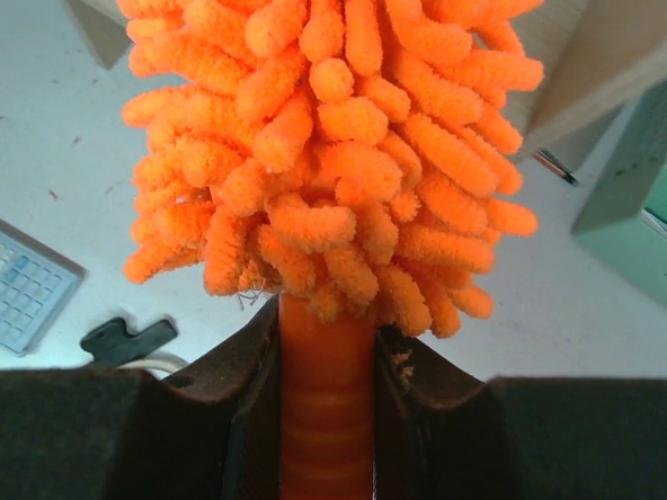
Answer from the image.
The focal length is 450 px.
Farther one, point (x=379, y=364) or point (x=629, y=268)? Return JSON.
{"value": "point (x=629, y=268)"}
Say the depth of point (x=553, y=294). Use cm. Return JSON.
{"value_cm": 47.3}
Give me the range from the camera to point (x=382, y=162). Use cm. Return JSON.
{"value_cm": 8.3}
